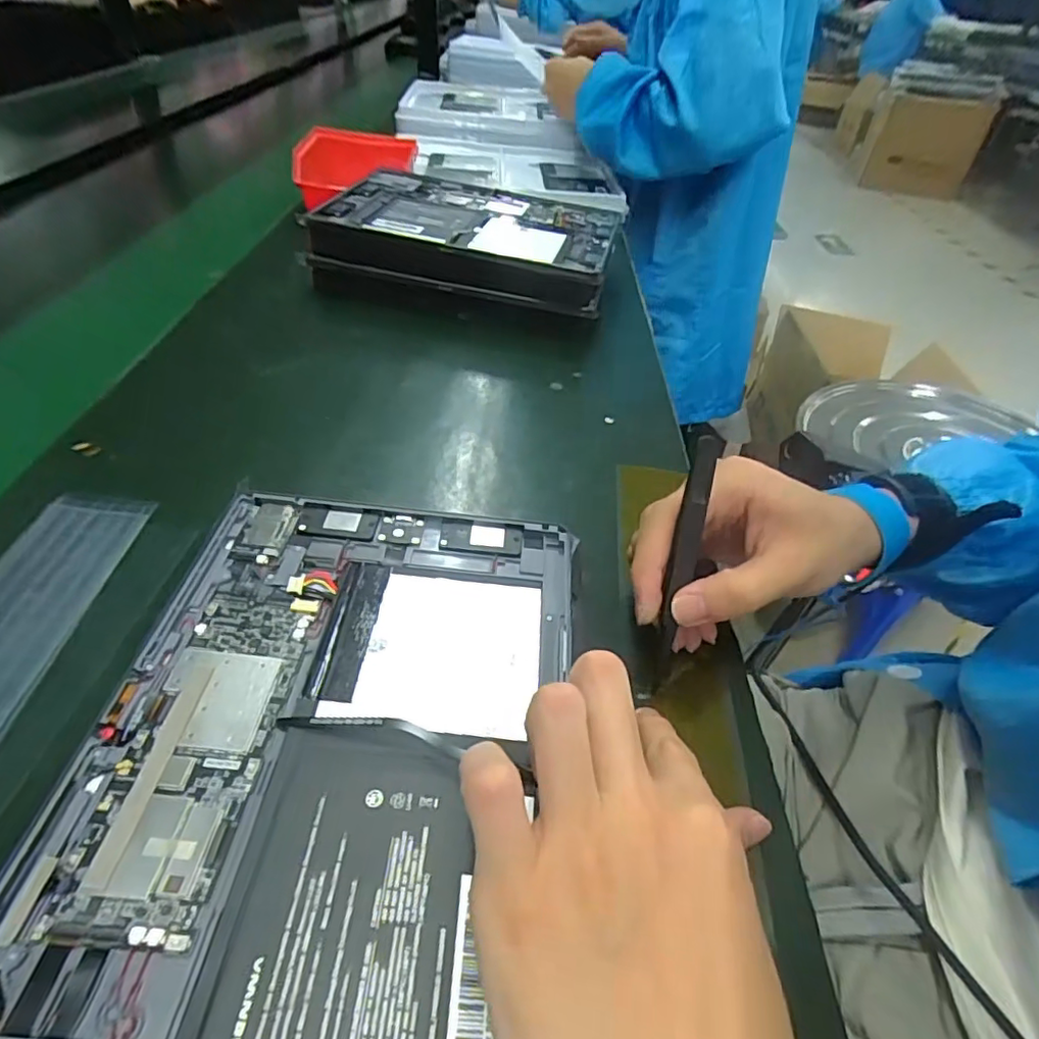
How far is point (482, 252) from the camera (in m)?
0.53
